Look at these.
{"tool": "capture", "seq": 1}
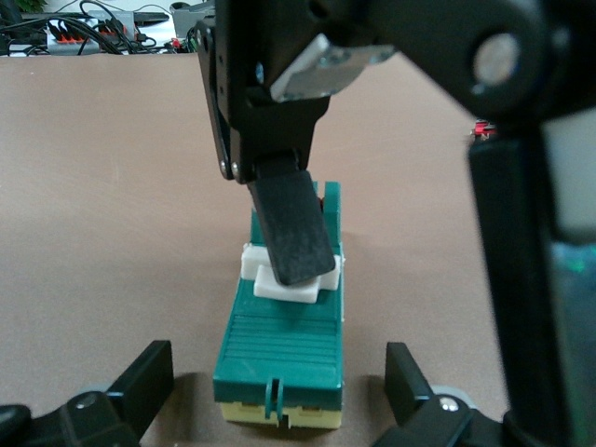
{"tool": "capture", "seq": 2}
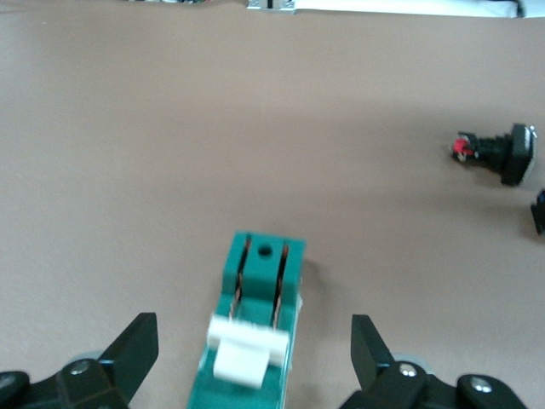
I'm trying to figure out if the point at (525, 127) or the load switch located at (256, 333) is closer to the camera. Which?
the load switch located at (256, 333)

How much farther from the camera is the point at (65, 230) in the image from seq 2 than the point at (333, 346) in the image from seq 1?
12.5 centimeters

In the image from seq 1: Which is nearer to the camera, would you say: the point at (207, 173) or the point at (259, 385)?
the point at (259, 385)

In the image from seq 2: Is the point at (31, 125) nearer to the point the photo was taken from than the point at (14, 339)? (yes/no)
no

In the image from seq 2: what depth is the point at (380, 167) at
30.4 centimeters

